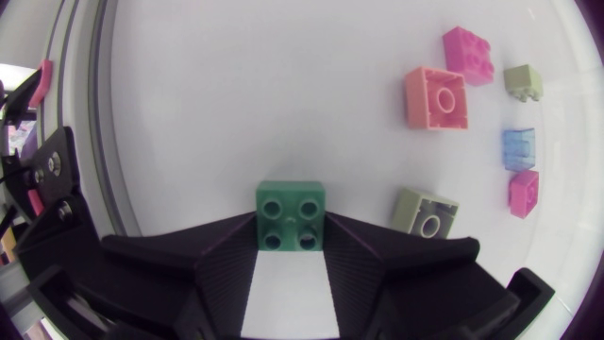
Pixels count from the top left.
The camera sees the four-stud green brick at (291, 214) at a depth of 4 inches.
Measured from the camera, the spot at pixel (235, 118) is 4 inches away.
As far as I can tell, the spot at pixel (173, 68) is 4 inches from the camera.
The camera sees the spot at pixel (159, 95) at a depth of 4 inches.
The segment joining the four-stud green brick at (291, 214) and the spot at pixel (325, 48) has a length of 3 inches.
